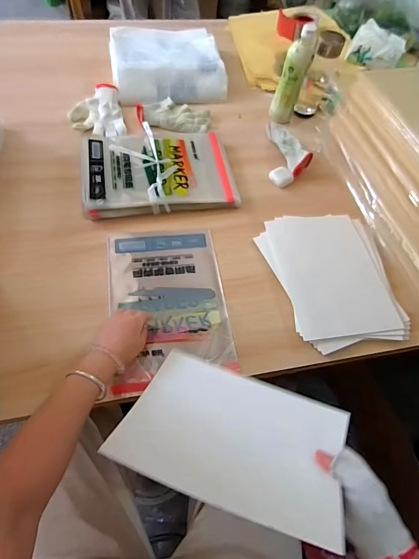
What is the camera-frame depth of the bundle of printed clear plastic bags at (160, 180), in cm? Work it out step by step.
Edges: (81, 181), (230, 167)
Physical size across the view ≈ 33.4 cm
Size in pixels = √((230 − 81)² + (181 − 167)²) = 150 px
Focal length ≈ 340 px
Depth = focal length × physical size ÷ size in pixels = 340 × 33.4 ÷ 150 = 75.7 cm
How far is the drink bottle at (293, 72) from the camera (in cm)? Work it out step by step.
Edges: (312, 22), (275, 122)
Physical size across the view ≈ 26.1 cm
Size in pixels = √((312 − 275)² + (122 − 22)²) = 107 px
Depth = focal length × physical size ÷ size in pixels = 340 × 26.1 ÷ 107 = 82.9 cm
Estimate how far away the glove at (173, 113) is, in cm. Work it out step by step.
Edges: (136, 107), (210, 123)
Physical size across the view ≈ 19.6 cm
Size in pixels = √((210 − 136)² + (123 − 107)²) = 76 px
Depth = focal length × physical size ÷ size in pixels = 340 × 19.6 ÷ 76 = 87.7 cm
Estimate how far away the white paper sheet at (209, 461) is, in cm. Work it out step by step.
Edges: (101, 445), (344, 537)
Physical size across the view ≈ 34.6 cm
Size in pixels = √((344 − 101)² + (537 − 445)²) = 260 px
Depth = focal length × physical size ÷ size in pixels = 340 × 34.6 ÷ 260 = 45.2 cm
